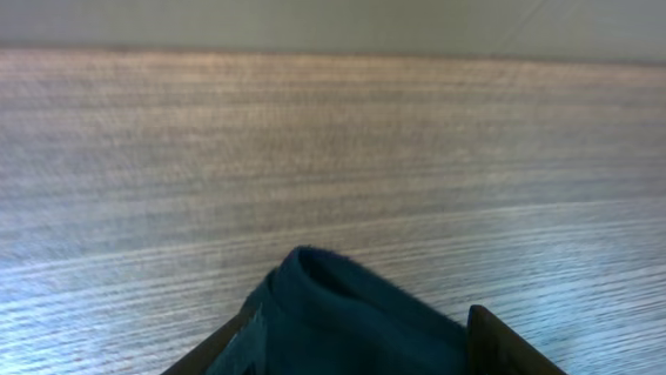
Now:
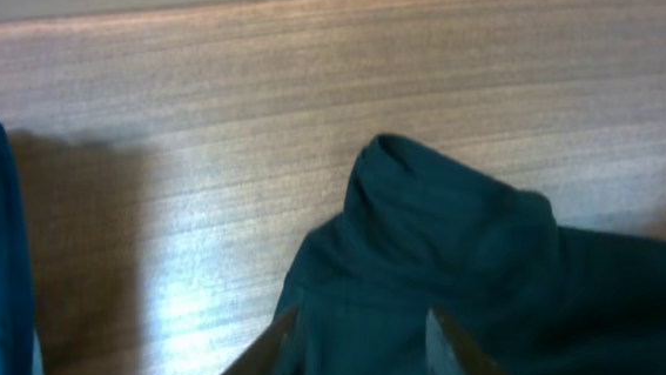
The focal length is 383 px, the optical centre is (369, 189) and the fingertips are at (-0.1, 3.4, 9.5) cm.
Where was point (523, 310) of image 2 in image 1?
out of view
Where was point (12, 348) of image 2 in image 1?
out of view
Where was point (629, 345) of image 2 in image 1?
out of view
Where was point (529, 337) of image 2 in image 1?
out of view
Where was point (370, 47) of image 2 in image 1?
[308, 138]
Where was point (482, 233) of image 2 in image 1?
out of view
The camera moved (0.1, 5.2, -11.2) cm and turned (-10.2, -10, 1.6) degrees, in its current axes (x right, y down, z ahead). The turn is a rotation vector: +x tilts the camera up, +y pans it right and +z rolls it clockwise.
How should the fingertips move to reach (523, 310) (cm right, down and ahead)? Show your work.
Same point in image 1: out of view, so can't triangulate
Depth ≈ 25.3 cm
Right of the camera ≈ 10.3 cm
Down from the camera ≈ 8.1 cm
From the fingertips = (right, down, depth) - fingertips = (10.3, 8.1, 25.3) - (-0.1, 3.4, 9.5) = (10.4, 4.7, 15.8) cm
Is that point where the fingertips would close? no
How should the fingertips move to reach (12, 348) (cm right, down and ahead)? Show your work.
Same point in image 1: out of view, so can't triangulate
Depth ≈ 18.6 cm
Right of the camera ≈ -17.6 cm
Down from the camera ≈ 7.8 cm
From the fingertips = (right, down, depth) - fingertips = (-17.6, 7.8, 18.6) - (-0.1, 3.4, 9.5) = (-17.5, 4.4, 9.1) cm
Is that point where the fingertips would close? no
